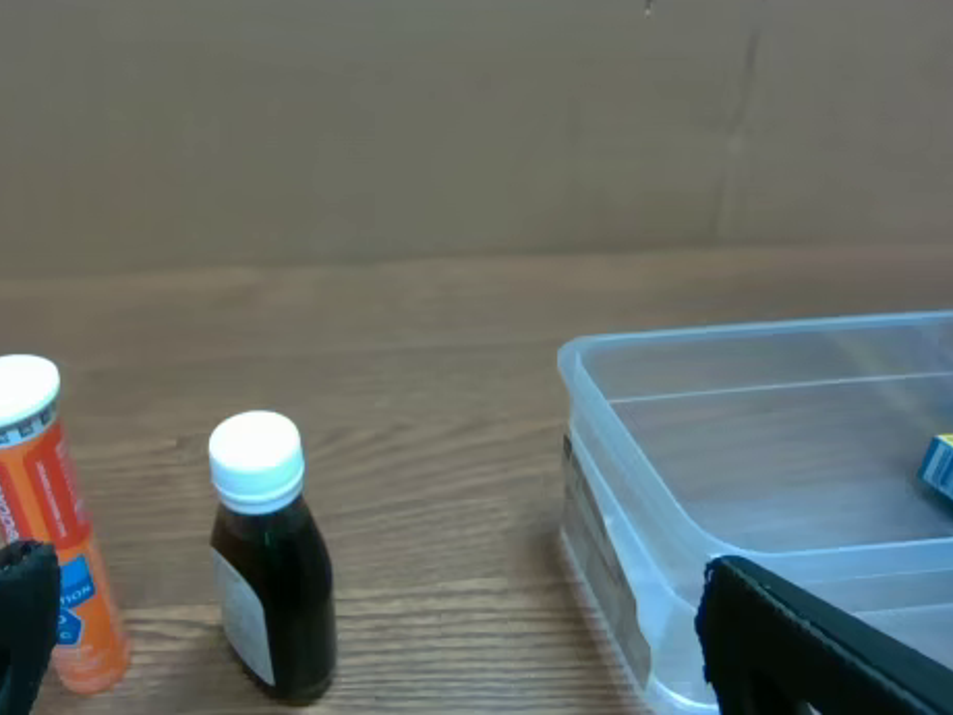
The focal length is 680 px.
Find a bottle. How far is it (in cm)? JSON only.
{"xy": [266, 541], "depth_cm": 21.8}
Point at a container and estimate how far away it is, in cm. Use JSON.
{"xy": [755, 427], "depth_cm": 32.5}
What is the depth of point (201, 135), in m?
0.554
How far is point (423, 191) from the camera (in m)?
0.595
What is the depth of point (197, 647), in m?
0.276
